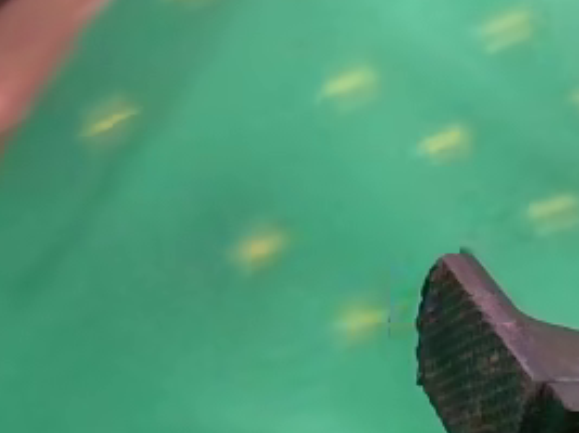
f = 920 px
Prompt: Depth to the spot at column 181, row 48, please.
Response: Around 32.1 cm.

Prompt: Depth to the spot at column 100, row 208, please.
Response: Around 29.5 cm.

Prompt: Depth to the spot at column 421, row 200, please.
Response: Around 34.5 cm.

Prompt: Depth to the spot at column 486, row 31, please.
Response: Around 37.1 cm.

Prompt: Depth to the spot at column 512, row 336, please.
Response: Around 14.0 cm.

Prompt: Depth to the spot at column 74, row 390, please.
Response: Around 28.0 cm.

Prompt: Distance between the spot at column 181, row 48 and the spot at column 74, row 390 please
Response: Around 12.3 cm.

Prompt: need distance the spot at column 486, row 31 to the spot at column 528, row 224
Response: Around 7.3 cm.

